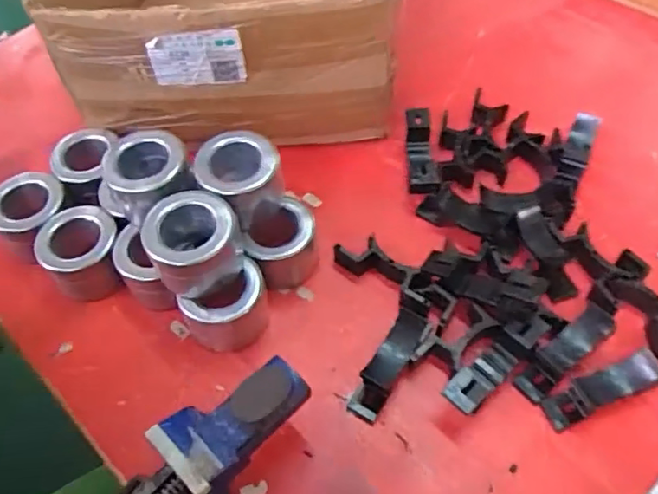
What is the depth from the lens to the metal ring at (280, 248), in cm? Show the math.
Edge pixels: (283, 195), (283, 290)
Actual size across the line of sight ≈ 8.5 cm
Size in the image = 290 - 195 = 95 px
Focal length ≈ 580 px
Depth = focal length × actual size / size in the image = 580 × 8.5 / 95 = 51.9 cm
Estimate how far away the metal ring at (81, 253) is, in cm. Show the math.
Edge pixels: (80, 206), (80, 300)
Actual size across the line of sight ≈ 8.5 cm
Size in the image = 300 - 206 = 94 px
Depth = focal length × actual size / size in the image = 580 × 8.5 / 94 = 52.4 cm
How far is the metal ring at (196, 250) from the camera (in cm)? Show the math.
Edge pixels: (191, 190), (191, 297)
Actual size across the line of sight ≈ 8.5 cm
Size in the image = 297 - 190 = 107 px
Depth = focal length × actual size / size in the image = 580 × 8.5 / 107 = 46.1 cm
